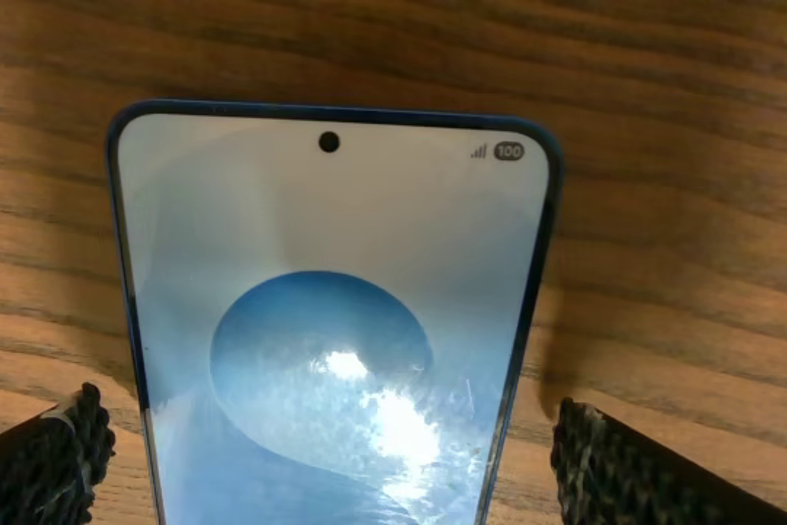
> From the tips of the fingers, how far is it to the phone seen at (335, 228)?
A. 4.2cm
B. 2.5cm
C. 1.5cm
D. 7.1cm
A. 4.2cm
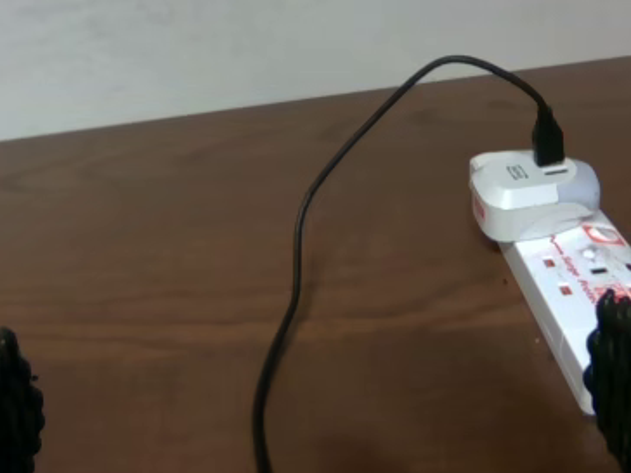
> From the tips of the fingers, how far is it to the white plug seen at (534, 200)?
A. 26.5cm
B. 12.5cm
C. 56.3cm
A. 26.5cm
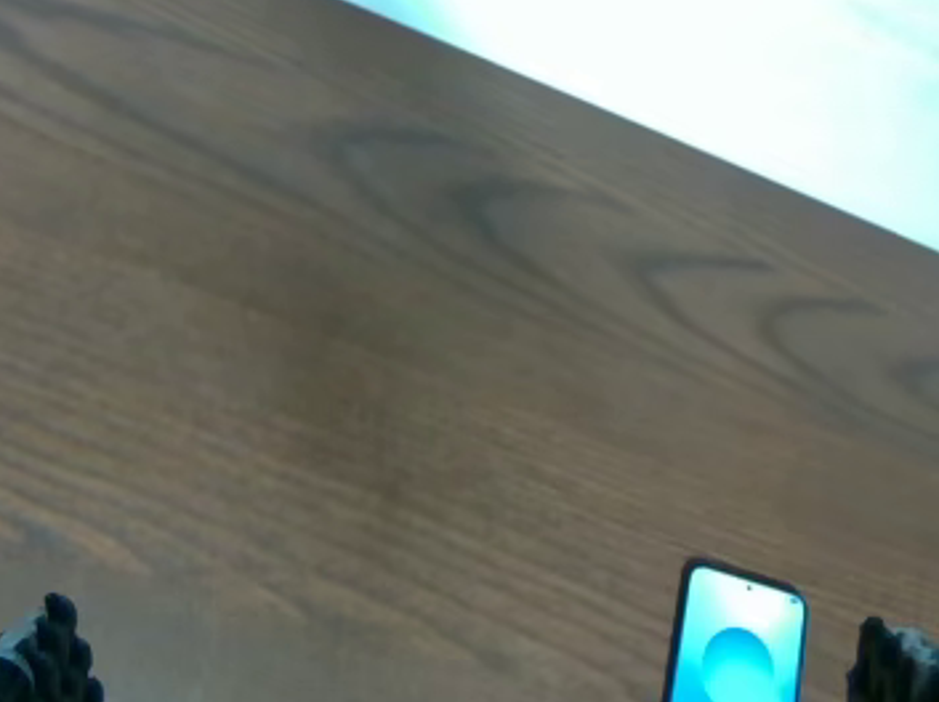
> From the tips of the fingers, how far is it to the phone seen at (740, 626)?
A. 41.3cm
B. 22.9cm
A. 41.3cm
